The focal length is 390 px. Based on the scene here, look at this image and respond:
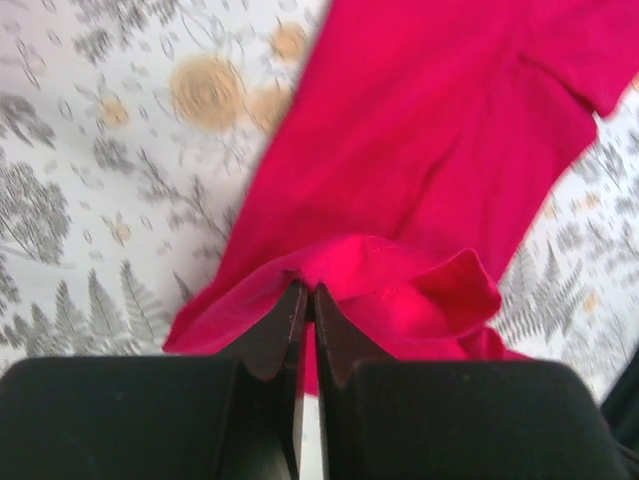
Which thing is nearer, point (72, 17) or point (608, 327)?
point (72, 17)

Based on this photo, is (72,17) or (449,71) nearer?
(72,17)

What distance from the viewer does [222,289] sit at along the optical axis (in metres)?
0.242

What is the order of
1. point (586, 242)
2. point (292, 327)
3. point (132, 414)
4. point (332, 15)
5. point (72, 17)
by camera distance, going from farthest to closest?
point (586, 242) > point (332, 15) > point (72, 17) > point (292, 327) > point (132, 414)

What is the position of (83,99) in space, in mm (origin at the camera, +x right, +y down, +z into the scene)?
(-121, -76, 205)

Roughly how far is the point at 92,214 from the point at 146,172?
39mm

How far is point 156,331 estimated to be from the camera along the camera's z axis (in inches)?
9.87

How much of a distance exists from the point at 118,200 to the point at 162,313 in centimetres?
7.5

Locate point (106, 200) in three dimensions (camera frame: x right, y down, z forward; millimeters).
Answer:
(-117, -25, 222)

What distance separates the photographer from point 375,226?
0.259 m

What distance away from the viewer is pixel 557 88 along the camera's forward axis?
0.858 feet

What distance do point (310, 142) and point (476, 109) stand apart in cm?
11.4

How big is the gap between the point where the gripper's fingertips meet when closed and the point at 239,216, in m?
0.106

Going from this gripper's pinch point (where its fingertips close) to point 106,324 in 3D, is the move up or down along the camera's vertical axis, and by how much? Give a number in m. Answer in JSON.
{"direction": "down", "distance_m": 0.032}

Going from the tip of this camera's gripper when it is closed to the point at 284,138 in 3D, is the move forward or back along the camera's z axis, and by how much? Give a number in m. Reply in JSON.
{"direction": "forward", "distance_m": 0.083}

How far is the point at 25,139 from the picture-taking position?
203mm

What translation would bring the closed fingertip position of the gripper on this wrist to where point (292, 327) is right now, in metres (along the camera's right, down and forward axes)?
(-0.004, 0.003, -0.052)

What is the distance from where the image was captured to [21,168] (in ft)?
0.677

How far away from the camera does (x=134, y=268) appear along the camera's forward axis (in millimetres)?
236

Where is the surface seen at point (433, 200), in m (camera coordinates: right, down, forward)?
(0.083, -0.029, 0.266)

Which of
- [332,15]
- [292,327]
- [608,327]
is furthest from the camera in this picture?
[608,327]

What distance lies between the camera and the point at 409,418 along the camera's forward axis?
32 mm

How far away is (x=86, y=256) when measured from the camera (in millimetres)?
227

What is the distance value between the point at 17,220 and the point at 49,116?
6.0 centimetres

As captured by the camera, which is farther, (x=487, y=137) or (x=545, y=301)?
(x=545, y=301)

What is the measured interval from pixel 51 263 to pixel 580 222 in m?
0.382

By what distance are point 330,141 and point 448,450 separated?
222 millimetres
